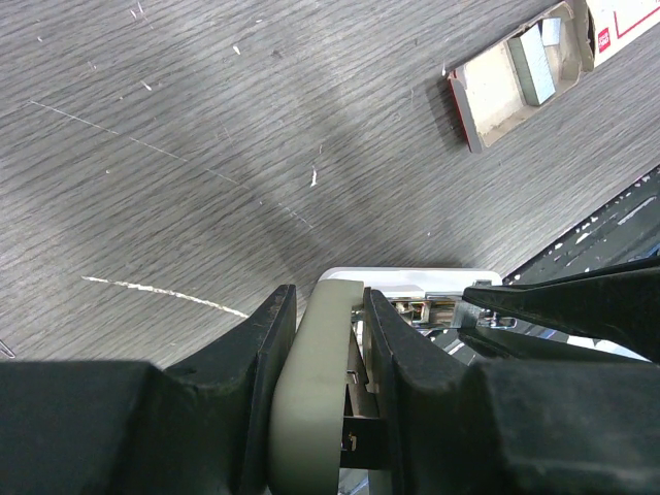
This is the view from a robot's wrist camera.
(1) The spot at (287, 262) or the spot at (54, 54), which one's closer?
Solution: The spot at (54, 54).
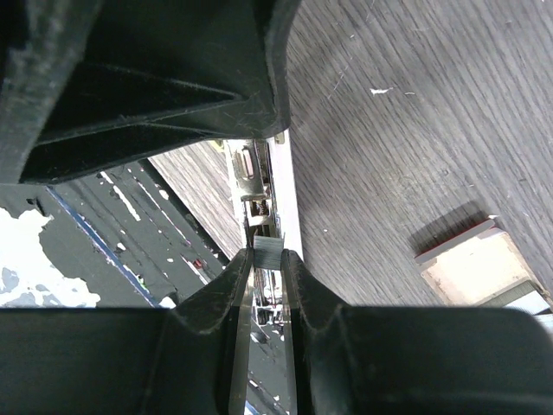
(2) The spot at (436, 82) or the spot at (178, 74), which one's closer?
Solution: The spot at (178, 74).
